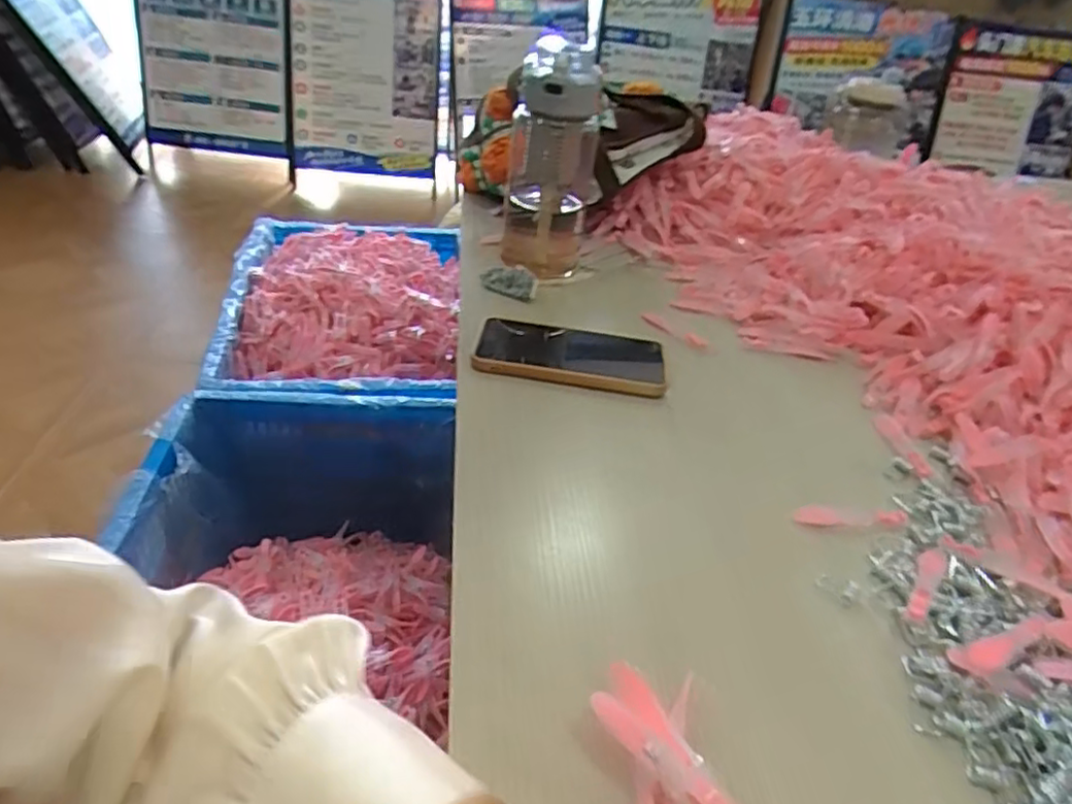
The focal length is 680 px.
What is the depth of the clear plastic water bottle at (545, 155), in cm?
66.1
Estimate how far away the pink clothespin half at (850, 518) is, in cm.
45.0
